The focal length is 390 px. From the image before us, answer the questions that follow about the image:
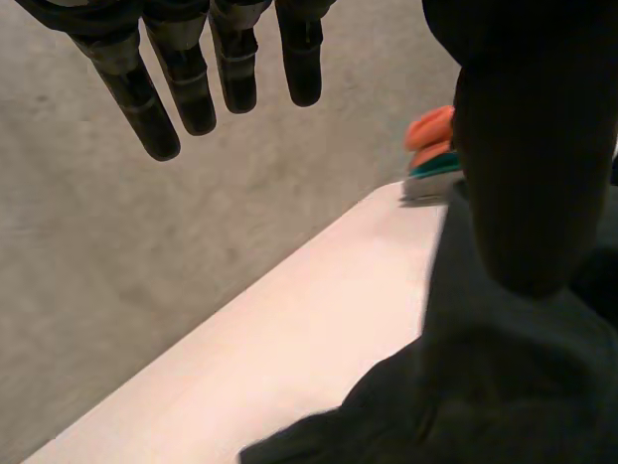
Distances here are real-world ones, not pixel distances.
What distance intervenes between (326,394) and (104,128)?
20.99 inches

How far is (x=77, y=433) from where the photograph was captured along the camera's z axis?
52.1 cm

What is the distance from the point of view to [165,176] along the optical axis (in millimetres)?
669

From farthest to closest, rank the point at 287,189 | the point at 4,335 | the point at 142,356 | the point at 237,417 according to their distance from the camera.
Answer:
1. the point at 287,189
2. the point at 142,356
3. the point at 4,335
4. the point at 237,417

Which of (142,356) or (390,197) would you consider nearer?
(142,356)

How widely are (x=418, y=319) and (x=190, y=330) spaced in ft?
1.428

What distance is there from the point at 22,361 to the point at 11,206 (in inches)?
8.46

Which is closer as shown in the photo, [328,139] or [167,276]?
[167,276]

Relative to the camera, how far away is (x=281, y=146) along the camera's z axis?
0.820 metres

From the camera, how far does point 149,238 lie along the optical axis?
25.44 inches

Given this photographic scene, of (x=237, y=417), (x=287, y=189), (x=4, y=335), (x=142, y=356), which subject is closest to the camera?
(x=237, y=417)

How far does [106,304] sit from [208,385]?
24.5cm

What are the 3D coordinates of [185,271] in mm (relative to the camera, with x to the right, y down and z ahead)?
(-215, 69, 679)

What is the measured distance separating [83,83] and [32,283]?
1.020 feet

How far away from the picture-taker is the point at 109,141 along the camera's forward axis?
2.035 feet

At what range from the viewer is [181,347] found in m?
0.630

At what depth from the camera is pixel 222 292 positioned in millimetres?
717

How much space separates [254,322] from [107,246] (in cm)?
26.2

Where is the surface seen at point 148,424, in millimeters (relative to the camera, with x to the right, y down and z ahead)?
(-186, 224, 448)

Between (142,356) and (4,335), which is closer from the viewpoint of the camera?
(4,335)

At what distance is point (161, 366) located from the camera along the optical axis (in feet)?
1.951

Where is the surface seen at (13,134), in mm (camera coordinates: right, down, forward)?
(-415, -137, 546)

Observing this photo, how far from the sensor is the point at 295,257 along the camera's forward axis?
0.774m
